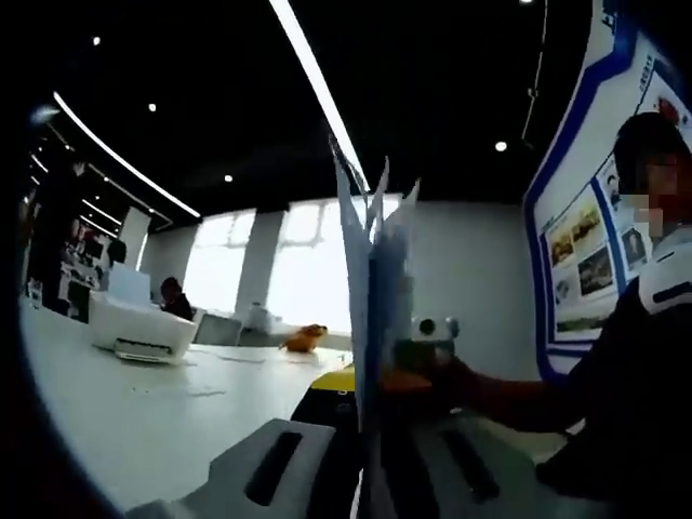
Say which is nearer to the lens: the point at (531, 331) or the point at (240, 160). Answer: point at (531, 331)
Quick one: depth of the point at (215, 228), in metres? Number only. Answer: 3.59
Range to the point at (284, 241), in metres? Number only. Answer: 3.11
